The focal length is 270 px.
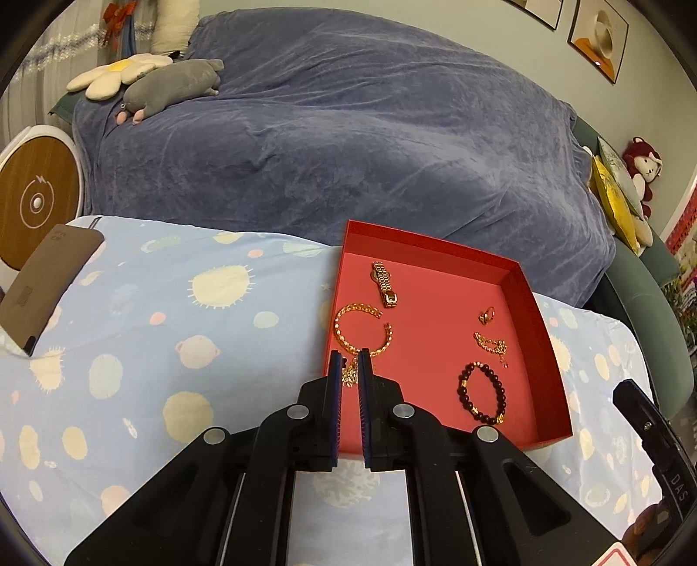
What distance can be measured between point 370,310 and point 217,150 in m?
0.65

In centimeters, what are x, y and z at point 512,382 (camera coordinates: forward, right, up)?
(25.0, 18.1, -10.0)

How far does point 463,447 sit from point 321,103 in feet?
3.44

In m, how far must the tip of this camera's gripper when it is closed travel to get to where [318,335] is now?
0.12

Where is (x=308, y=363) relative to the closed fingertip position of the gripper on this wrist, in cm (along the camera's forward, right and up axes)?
(9.9, -3.7, -2.8)

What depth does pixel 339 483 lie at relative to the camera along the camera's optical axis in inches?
6.61

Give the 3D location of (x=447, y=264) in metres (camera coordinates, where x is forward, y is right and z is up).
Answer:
(0.333, 0.126, 0.036)

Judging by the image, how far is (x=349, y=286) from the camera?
11.74 inches

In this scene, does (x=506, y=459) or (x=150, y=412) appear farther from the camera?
(x=150, y=412)

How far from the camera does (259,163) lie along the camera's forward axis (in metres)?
0.64

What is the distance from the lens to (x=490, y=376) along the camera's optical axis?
250 mm

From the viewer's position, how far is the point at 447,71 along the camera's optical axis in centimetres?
78.2

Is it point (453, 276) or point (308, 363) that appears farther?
point (453, 276)

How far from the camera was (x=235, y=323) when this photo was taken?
9.37 inches

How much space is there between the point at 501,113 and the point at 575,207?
1.696 feet

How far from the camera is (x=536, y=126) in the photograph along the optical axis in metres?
0.87

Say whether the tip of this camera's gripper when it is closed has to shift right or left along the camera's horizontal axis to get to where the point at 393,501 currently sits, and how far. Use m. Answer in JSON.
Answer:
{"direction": "right", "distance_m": 0.034}

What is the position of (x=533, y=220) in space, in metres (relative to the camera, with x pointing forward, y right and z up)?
(0.699, 0.588, 0.230)

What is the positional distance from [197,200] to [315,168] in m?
0.38

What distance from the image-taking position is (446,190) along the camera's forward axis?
668mm

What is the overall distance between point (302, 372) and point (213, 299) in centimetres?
11.8

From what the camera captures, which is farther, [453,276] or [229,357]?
[453,276]

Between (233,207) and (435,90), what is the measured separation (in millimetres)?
875

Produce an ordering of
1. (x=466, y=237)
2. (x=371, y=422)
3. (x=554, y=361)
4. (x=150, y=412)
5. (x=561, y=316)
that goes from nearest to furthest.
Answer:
1. (x=371, y=422)
2. (x=150, y=412)
3. (x=554, y=361)
4. (x=561, y=316)
5. (x=466, y=237)

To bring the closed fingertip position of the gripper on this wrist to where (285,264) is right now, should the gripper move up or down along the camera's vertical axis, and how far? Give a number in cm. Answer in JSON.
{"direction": "up", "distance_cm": 6.7}

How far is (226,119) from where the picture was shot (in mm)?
606

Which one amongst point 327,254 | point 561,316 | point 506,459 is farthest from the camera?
point 561,316
